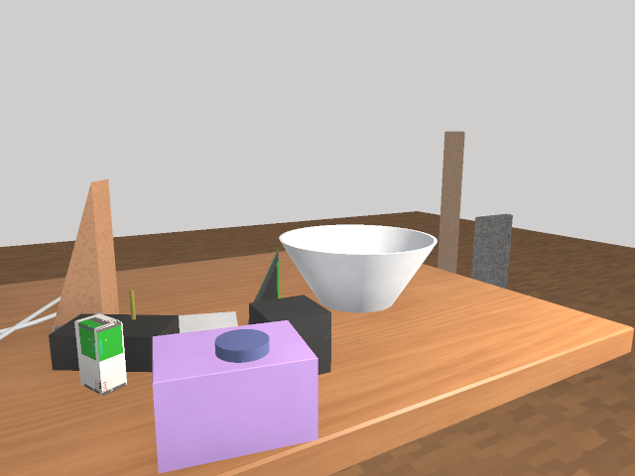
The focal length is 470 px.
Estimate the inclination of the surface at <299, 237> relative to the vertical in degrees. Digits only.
31
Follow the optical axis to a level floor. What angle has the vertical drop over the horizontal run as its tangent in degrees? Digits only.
11
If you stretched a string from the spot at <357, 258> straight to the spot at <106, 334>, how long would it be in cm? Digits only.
24.2
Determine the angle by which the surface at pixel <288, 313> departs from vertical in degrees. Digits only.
90
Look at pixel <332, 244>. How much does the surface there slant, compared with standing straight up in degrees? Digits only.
31
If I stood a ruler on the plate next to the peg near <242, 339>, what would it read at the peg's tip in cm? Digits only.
0.8
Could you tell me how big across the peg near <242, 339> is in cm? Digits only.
3.5
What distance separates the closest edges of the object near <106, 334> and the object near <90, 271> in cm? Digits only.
10.6
